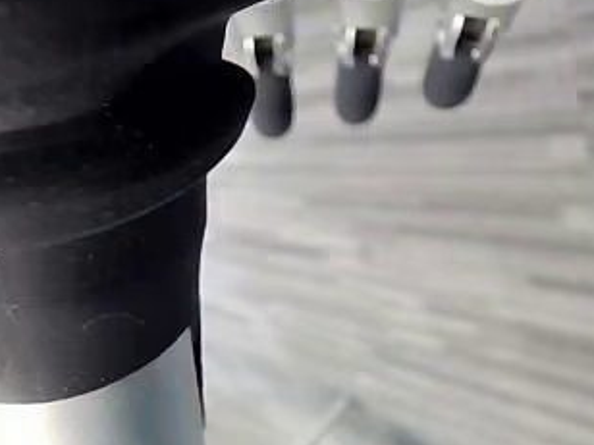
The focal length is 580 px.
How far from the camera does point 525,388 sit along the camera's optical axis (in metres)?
1.086

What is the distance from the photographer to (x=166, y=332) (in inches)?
2.82

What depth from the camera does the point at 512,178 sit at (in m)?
0.829

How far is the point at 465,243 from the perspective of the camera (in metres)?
0.980

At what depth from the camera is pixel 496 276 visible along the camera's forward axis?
3.188 feet

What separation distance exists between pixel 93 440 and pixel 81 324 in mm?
17

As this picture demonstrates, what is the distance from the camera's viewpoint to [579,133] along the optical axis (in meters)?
0.708

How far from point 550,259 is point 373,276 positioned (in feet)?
1.506

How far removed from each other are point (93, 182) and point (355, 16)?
0.122m

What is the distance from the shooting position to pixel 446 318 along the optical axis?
115.1cm

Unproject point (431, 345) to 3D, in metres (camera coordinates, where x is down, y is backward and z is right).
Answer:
(0.264, -1.243, 0.287)

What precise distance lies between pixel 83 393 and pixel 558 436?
121.4 cm

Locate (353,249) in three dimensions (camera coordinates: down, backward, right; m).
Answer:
(0.060, -1.255, 0.124)

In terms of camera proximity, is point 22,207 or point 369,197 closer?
point 22,207

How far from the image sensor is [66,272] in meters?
0.059

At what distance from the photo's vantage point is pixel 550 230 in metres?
0.833

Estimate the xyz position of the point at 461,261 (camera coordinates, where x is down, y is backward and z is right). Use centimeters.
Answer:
(6.9, -101.3, 29.0)

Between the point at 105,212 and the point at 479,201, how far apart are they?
0.899 meters

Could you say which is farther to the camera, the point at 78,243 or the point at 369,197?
the point at 369,197

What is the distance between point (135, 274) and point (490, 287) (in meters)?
1.002
